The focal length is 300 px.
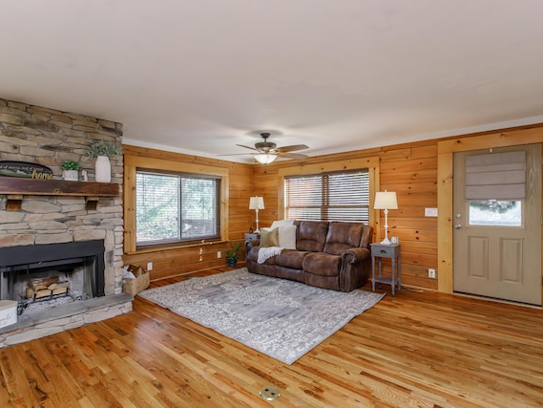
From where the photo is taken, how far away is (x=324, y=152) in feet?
18.6

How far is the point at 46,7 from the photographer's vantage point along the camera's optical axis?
157 centimetres

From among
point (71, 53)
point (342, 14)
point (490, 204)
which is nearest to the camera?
point (342, 14)

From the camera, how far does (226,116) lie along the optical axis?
3539 mm

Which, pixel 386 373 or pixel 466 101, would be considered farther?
pixel 466 101

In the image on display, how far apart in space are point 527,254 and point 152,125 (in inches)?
202

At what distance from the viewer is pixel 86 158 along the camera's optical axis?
3.51m

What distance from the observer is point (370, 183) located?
5125 mm

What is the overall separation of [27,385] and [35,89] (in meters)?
2.50

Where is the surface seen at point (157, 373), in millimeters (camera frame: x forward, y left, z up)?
(2284, 889, -1319)

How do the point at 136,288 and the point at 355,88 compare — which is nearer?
the point at 355,88

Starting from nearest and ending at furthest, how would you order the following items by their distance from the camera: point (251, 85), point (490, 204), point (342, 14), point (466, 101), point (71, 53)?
point (342, 14), point (71, 53), point (251, 85), point (466, 101), point (490, 204)

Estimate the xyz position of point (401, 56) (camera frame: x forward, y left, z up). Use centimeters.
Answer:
(218, -94, 107)

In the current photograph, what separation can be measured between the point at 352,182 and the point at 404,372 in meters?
3.55

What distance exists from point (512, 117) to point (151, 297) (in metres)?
5.22

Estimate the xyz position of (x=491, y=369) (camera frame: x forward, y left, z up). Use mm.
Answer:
(2386, -1738, -1305)

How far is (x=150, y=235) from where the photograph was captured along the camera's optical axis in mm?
5079

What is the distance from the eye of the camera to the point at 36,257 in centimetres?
309

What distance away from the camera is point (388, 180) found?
4952 mm

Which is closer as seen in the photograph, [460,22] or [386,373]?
[460,22]

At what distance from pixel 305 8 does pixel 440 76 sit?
1536 mm

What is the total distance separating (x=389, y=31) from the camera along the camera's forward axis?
1.86 m

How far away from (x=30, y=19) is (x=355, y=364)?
3.26 metres
